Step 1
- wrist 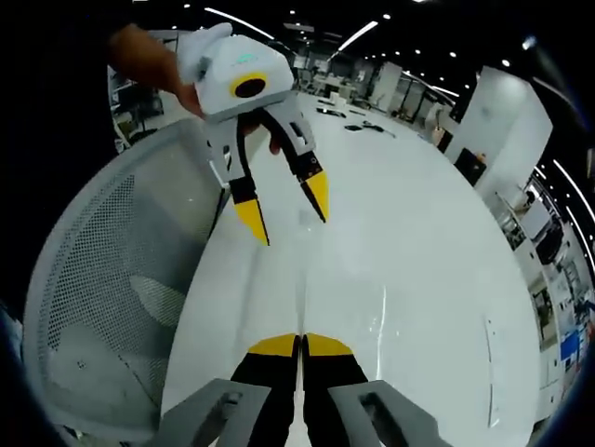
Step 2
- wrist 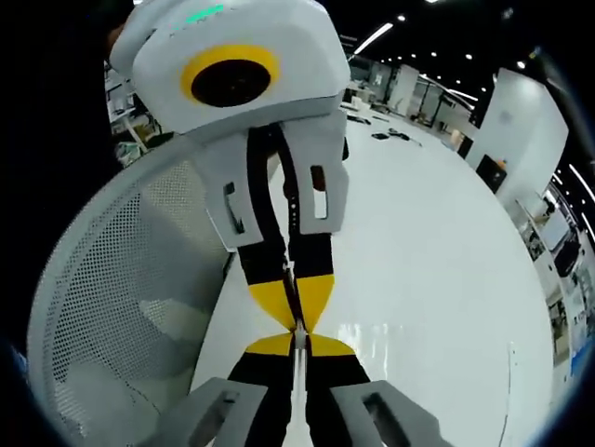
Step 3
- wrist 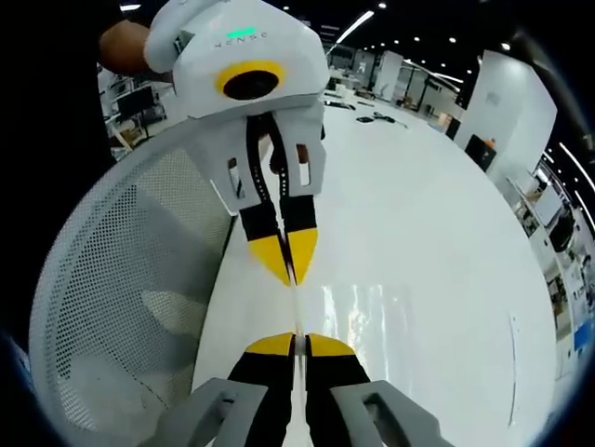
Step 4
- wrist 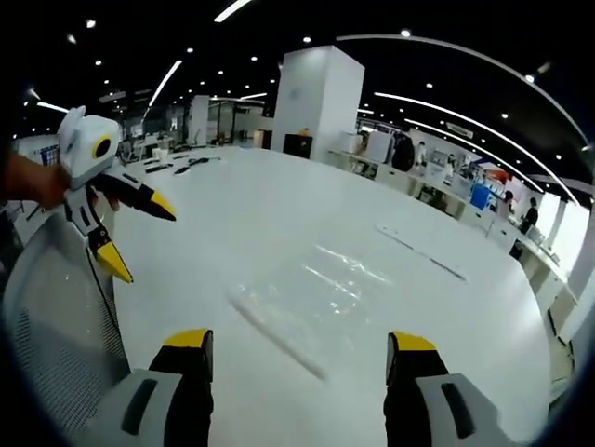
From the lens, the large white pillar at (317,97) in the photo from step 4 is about 84.0 inches away.
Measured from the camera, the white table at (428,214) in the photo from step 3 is 14.2 inches away.
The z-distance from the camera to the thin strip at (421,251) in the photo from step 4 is 17.5 inches.
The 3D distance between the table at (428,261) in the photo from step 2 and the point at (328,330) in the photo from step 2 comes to 9.1 inches.
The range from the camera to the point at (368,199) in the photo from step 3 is 14.0 inches.
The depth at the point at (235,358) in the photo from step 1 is 7.2 inches.
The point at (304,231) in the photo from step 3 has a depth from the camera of 5.4 inches.
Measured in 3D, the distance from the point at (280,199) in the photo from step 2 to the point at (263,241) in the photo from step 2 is 9.7 inches.
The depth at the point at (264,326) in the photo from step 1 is 8.5 inches.
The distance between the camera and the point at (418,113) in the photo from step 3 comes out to 161.8 inches.
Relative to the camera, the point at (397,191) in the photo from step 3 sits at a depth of 15.4 inches.
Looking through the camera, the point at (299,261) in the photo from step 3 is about 5.5 inches away.
